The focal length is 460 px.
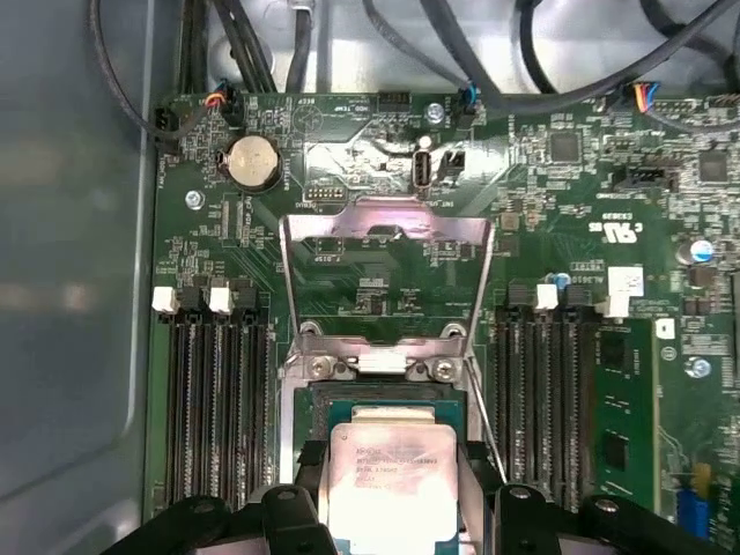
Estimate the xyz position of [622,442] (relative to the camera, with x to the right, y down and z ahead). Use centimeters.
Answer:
(8.5, 5.3, 15.1)

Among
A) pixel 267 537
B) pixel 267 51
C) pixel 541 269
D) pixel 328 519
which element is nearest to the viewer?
pixel 267 537

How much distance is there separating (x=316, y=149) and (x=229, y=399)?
0.10 meters

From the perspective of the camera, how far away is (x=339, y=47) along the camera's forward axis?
20.0cm

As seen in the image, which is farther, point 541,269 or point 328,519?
point 541,269

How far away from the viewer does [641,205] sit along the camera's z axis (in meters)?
0.18

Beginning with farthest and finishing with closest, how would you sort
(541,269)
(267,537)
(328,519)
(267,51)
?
(267,51)
(541,269)
(328,519)
(267,537)

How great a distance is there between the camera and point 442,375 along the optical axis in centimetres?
16.9

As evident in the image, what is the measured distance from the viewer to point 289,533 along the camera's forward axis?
0.09m

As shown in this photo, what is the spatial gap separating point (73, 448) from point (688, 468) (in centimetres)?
21.4

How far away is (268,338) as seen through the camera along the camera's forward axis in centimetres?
17.6

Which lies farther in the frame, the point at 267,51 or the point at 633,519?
the point at 267,51

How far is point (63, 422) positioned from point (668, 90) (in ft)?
0.83

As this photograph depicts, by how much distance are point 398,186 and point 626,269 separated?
0.09 metres

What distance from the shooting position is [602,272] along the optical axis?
177 mm

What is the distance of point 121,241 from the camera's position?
0.16 meters

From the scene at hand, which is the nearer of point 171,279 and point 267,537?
point 267,537

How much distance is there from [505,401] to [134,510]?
0.478 ft

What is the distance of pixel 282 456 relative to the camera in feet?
0.56

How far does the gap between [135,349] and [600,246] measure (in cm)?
18.2

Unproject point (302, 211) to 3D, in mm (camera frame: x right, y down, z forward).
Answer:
(-25, -27, 176)

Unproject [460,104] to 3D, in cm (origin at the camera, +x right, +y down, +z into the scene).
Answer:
(3.5, -6.7, 17.1)

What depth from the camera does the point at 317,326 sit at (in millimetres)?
176
